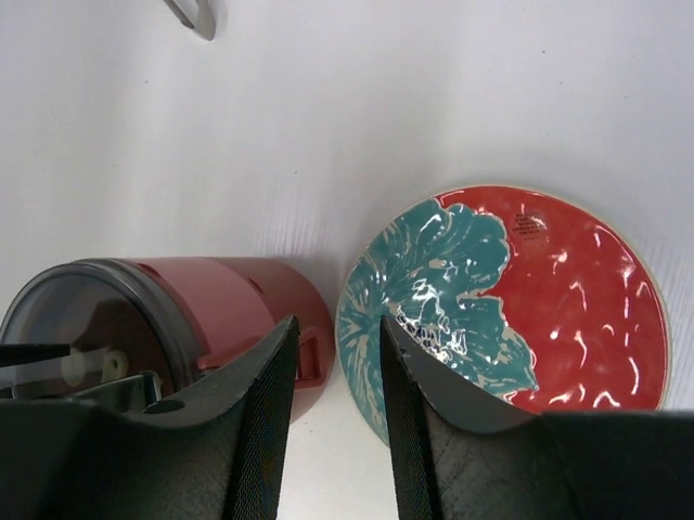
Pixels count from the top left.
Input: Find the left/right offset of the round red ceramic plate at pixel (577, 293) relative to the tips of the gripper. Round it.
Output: 15 cm right, approximately.
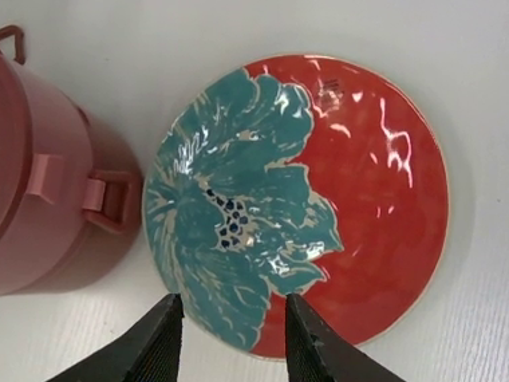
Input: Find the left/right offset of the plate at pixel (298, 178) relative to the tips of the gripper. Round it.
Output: 4 cm right, approximately.
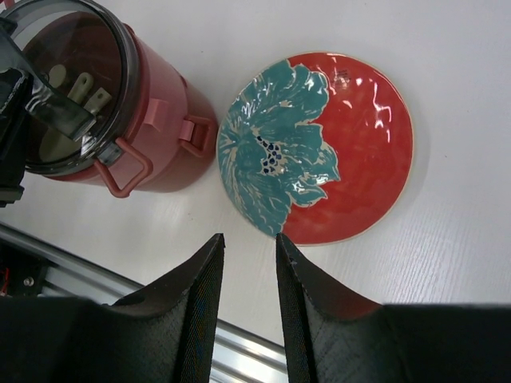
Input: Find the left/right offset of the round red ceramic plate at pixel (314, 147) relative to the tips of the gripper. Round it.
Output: 7 cm right, approximately.
